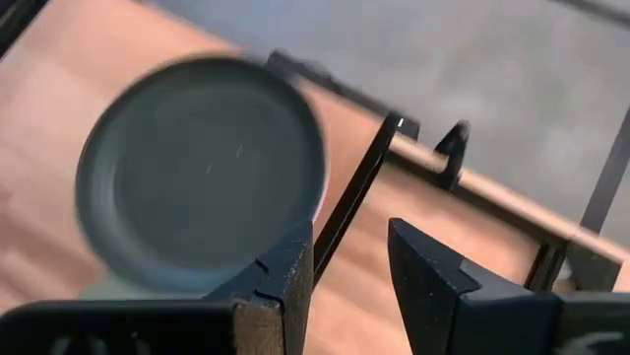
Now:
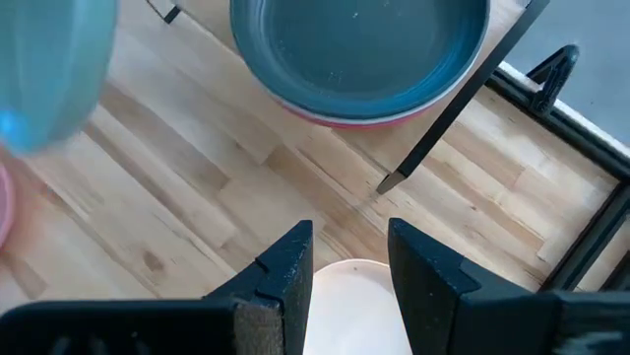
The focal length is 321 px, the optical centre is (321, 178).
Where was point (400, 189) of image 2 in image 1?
[322, 288]
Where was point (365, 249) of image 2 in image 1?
out of view
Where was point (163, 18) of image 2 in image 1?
hidden
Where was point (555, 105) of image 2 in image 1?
[464, 179]
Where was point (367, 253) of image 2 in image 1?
out of view
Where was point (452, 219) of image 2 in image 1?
[383, 313]
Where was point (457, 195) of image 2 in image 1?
[384, 287]
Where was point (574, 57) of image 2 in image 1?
[468, 135]
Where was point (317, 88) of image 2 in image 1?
[171, 257]
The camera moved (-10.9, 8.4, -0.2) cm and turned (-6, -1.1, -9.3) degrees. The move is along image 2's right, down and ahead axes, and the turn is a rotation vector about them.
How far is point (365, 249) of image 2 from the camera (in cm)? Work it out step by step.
Match in image 1: out of view, so can't triangulate
Depth by eye ≈ 41.6 cm
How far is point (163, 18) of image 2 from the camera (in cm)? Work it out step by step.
Match in image 1: hidden, so can't triangulate
Depth by eye ≈ 47.5 cm
